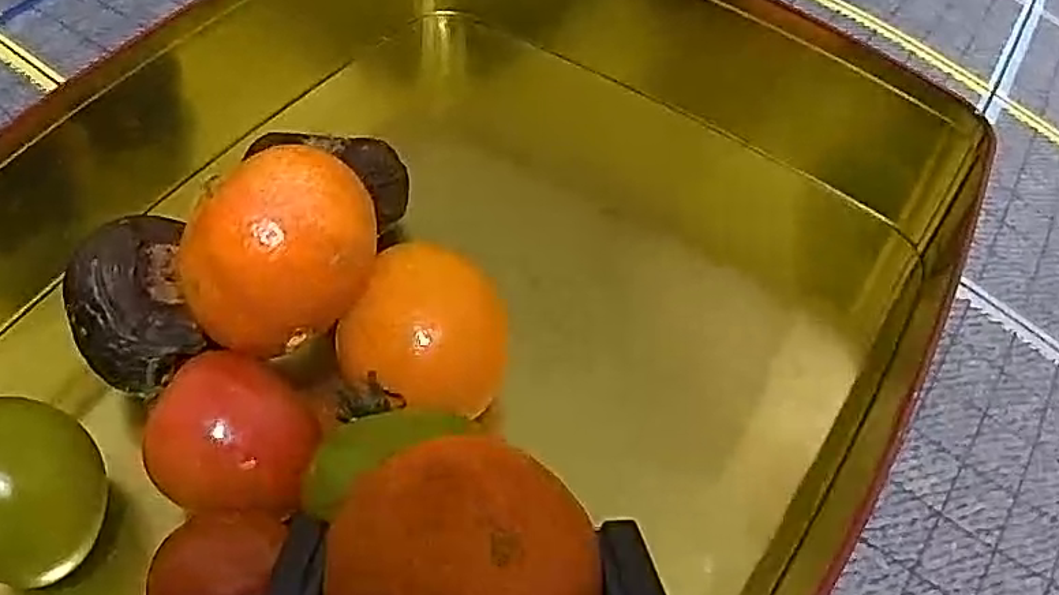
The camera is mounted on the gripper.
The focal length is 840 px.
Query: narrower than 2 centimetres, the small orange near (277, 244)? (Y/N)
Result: N
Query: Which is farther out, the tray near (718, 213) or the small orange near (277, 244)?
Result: The tray is the more distant one.
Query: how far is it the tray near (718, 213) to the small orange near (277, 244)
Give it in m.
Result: roughly 0.123 metres
